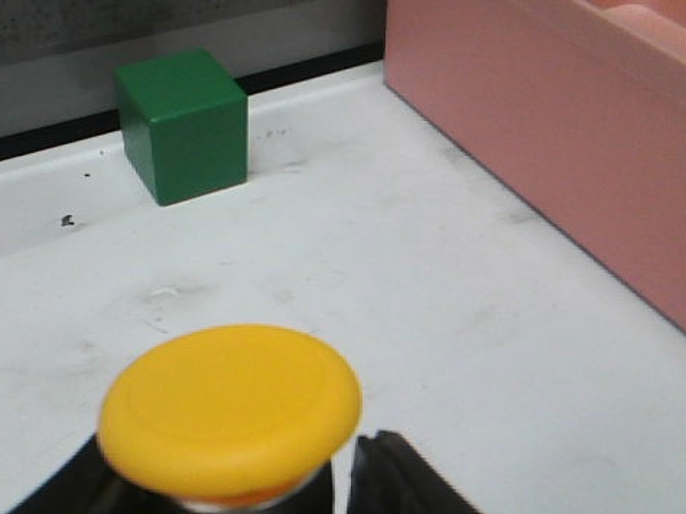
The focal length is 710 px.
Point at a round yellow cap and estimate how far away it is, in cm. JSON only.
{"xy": [234, 410], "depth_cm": 9.8}
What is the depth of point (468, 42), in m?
0.340
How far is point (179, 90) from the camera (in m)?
0.329
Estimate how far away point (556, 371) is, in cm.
28.6
